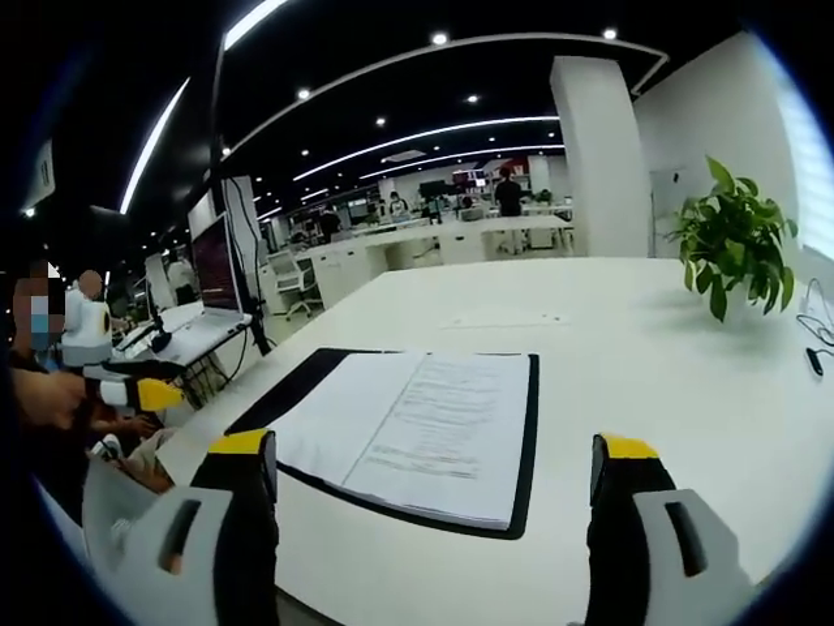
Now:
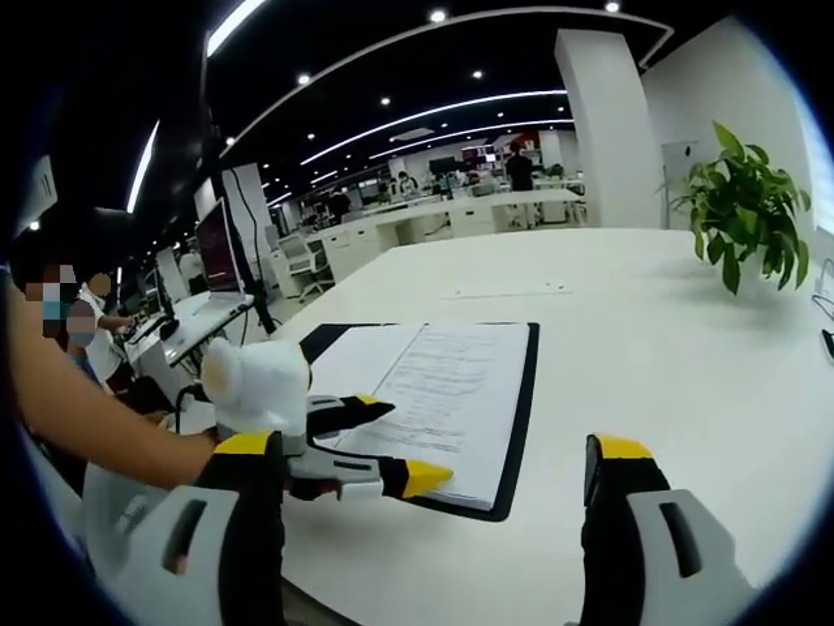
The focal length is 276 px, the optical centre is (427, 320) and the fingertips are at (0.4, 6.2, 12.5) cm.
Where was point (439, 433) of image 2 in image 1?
[454, 461]
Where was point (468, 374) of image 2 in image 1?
[475, 405]
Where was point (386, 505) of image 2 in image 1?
[403, 529]
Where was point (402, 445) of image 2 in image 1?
[417, 473]
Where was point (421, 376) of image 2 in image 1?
[430, 406]
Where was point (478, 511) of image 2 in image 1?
[495, 531]
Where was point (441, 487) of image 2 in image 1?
[459, 511]
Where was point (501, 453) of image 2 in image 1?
[512, 478]
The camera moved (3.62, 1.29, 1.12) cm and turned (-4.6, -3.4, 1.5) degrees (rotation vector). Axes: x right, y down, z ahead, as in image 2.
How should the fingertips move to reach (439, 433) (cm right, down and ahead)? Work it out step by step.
Same point in image 1: (454, 461)
Lens distortion: small
With the camera's turn undone = (454, 461) rotated by (4.6, 3.4, -1.5) degrees = (473, 434)
Parallax in x = 473 - 439 = 34 px
Pixels from centre = 473 - 427 = 46 px
Depth = (focal length × move right - pixels from centre × move ahead) / parallax = (276 × 3.62 - 46 × 1.12) / 34 = (999.12 - 51.52) / 34 = 947.6 / 34 = 27.9 cm
Right of the camera ≈ 1.3 cm
Down from the camera ≈ 12.2 cm
From the fingertips = (right, down, depth) - fingertips = (1.3, 12.2, 27.9) - (0.4, 6.2, 12.5) = (0.9, 6.0, 15.4) cm
Between the fingers? no
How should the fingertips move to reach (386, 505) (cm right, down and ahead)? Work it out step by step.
Same point in image 1: (403, 529)
Lens distortion: too large to triangulate
Depth by eye ≈ 21.4 cm
Right of the camera ≈ -3.9 cm
Down from the camera ≈ 17.3 cm
From the fingertips = (right, down, depth) - fingertips = (-3.9, 17.3, 21.4) - (0.4, 6.2, 12.5) = (-4.3, 11.1, 8.9) cm
Between the fingers? no
